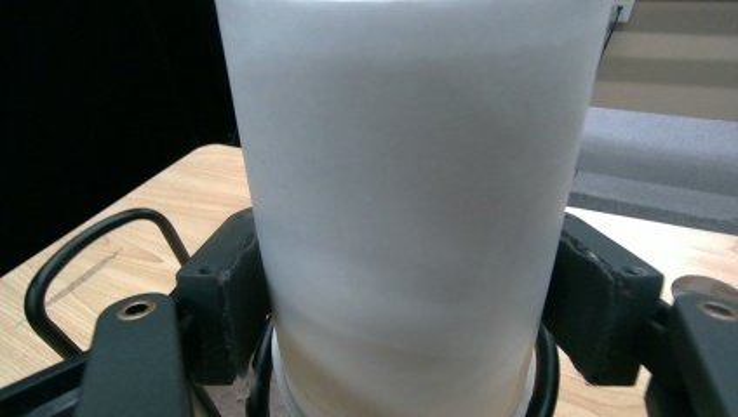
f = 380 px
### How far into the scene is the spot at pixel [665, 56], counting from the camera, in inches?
43.6 in

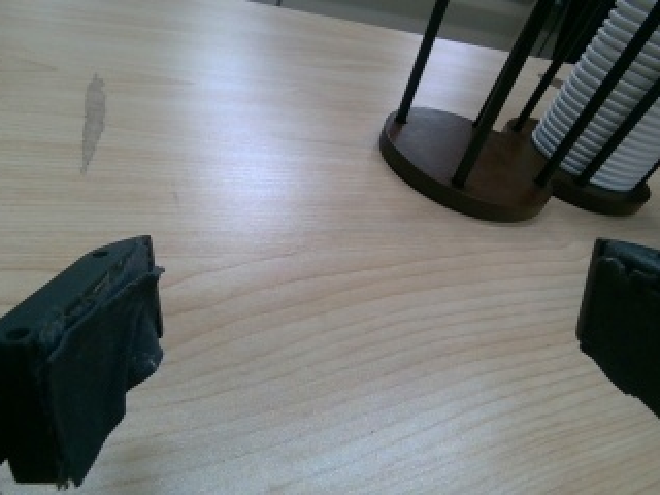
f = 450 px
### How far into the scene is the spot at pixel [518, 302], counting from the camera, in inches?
7.8 in

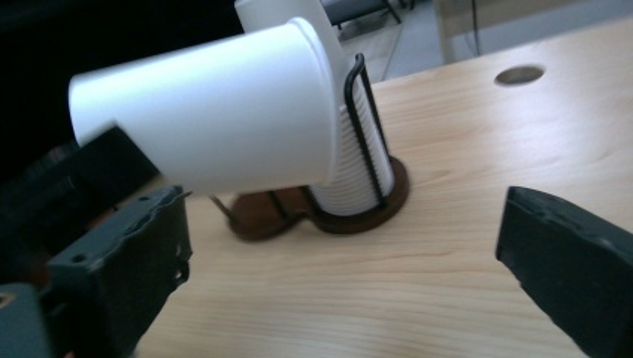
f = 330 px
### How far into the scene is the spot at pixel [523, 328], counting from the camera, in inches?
7.2 in

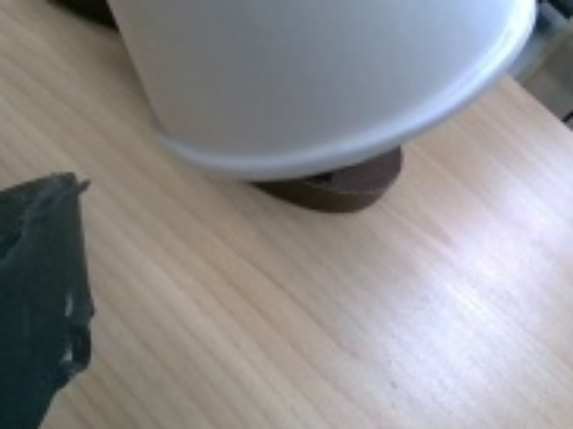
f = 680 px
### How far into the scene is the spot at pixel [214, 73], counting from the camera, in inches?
4.1 in

